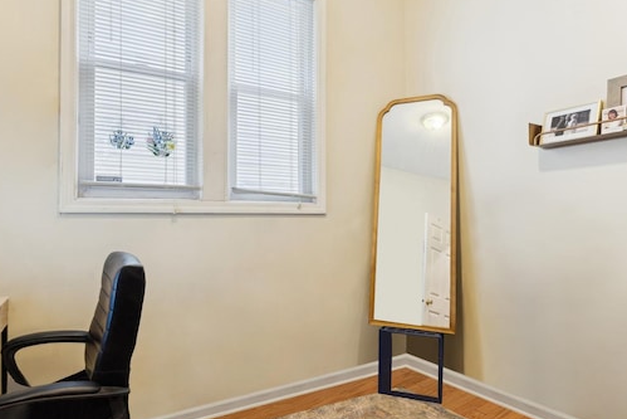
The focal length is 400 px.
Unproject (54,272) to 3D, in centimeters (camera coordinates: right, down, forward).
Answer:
(-122, 30, 179)

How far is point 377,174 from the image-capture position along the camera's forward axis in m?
2.81

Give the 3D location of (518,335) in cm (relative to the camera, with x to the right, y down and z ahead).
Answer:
(117, 72, 238)

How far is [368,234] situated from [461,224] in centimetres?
61

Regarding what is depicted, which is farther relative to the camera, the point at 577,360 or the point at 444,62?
the point at 444,62

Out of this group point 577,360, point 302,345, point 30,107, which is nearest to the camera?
point 30,107

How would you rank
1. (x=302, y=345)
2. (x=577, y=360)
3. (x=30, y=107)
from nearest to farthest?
(x=30, y=107), (x=577, y=360), (x=302, y=345)

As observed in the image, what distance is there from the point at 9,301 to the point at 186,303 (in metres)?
0.81

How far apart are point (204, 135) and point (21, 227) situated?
0.99 meters

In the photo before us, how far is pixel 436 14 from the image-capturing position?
9.44 feet

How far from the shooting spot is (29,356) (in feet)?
5.67

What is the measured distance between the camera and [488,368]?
2515 mm

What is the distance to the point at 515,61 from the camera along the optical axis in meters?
2.42

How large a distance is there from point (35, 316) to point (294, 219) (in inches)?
57.4

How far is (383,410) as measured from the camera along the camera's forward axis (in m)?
2.30

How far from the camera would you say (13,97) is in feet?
5.63

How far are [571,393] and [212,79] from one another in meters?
2.53

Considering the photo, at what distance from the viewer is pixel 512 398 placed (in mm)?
2368

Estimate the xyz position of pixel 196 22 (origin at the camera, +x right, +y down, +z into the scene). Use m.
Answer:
(-0.66, -1.05, 2.24)

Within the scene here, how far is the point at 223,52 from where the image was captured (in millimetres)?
2280

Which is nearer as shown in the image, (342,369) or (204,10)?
(204,10)

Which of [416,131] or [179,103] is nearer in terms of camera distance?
[179,103]

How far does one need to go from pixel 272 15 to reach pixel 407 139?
1.19 metres
